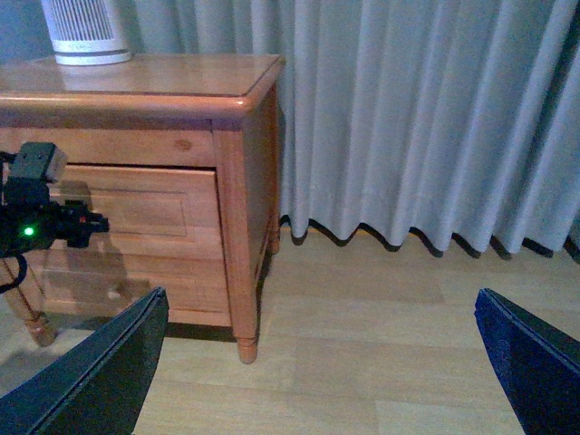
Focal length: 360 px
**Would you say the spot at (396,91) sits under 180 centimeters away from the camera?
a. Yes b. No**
a

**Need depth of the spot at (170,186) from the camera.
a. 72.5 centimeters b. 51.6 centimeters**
b

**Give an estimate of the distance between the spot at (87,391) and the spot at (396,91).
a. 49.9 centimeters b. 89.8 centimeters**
b

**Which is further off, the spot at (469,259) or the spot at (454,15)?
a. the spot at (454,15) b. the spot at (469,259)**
b

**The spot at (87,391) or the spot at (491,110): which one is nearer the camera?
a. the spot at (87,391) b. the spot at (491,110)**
a

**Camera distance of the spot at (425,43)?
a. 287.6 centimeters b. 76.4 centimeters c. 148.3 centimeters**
b

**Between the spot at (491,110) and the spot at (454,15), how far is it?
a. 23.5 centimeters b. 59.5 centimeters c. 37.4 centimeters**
a

